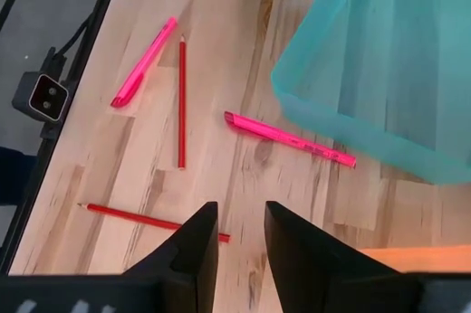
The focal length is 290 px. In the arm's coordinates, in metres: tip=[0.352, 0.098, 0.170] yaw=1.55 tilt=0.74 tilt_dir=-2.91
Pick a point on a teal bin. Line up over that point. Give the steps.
Teal bin: at (401, 81)
Going straight down, the gripper lands at: (271, 246)
Error right in the image ~ 0.140 m
Error up in the image ~ 0.158 m
Image right, in the arm's axes = (cos(yaw), sin(yaw)) = (cos(1.55), sin(1.55)) = (0.021, 1.000)
Image up, in the arm's axes = (-sin(yaw), cos(yaw)) = (-1.000, 0.021)
Move = error right * image right + error up * image up = 0.140 * (0.021, 1.000) + 0.158 * (-1.000, 0.021) = (-0.155, 0.143) m
Target = tip + move = (0.352, 0.098) + (-0.155, 0.143) = (0.197, 0.241) m
Length of the move = sqrt((-0.155)**2 + 0.143**2) = 0.211 m
Lined up already (within 0.02 m)? 0.211 >= 0.02, so no
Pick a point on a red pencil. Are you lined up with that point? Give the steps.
Red pencil: at (152, 222)
Going straight down, the gripper lands at: (271, 246)
Error right in the image ~ -0.120 m
Error up in the image ~ 0.027 m
Image right, in the arm's axes = (cos(yaw), sin(yaw)) = (cos(1.55), sin(1.55)) = (0.021, 1.000)
Image up, in the arm's axes = (-sin(yaw), cos(yaw)) = (-1.000, 0.021)
Move = error right * image right + error up * image up = -0.120 * (0.021, 1.000) + 0.027 * (-1.000, 0.021) = (-0.030, -0.119) m
Target = tip + move = (0.352, 0.098) + (-0.030, -0.119) = (0.322, -0.021) m
Length of the move = sqrt((-0.030)**2 + (-0.119)**2) = 0.123 m
Lined up (within 0.02 m)? 0.123 >= 0.02, so no
